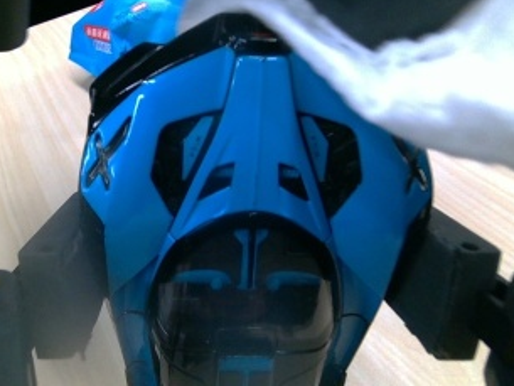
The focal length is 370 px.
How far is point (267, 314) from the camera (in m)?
0.070
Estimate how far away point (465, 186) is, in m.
0.231
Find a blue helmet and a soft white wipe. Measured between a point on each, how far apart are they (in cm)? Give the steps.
Blue helmet: at (257, 196), depth ≈ 6.3 cm
Soft white wipe: at (467, 61), depth ≈ 6.2 cm
Gap across the image ≈ 4.3 cm
Depth gap = 6.3 - 6.2 = 0.1 cm
Total distance = √(gap across the image² + depth gap²) = √(4.3² + 0.1²) = 4.3 cm
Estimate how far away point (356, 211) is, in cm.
6.7
